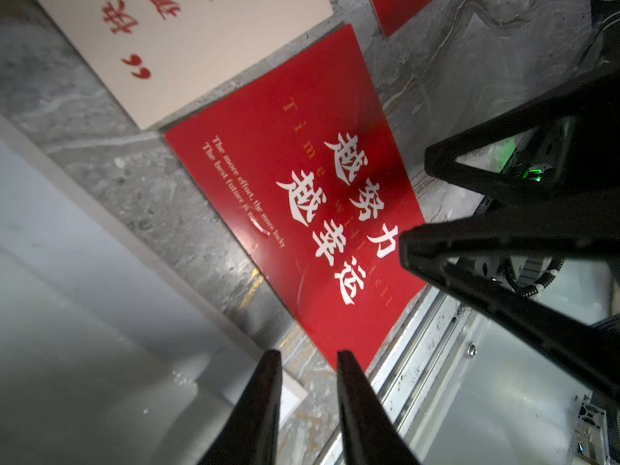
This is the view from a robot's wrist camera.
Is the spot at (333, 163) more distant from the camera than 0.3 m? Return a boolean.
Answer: False
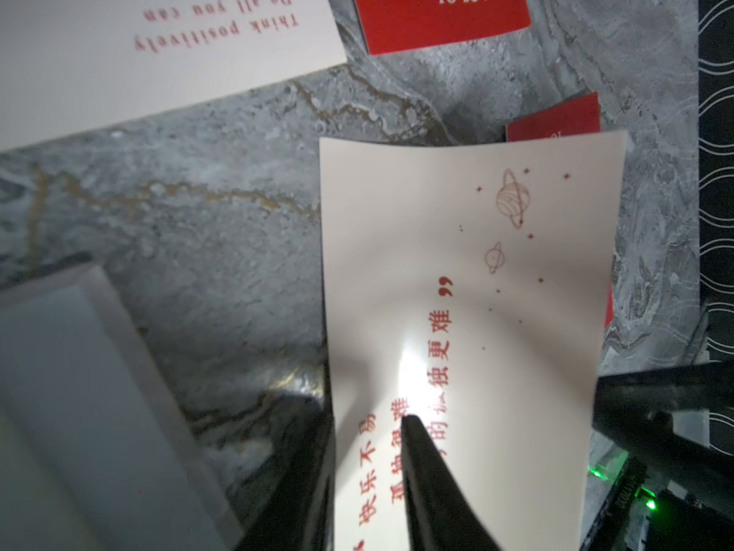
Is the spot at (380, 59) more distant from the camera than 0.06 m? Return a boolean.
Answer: True
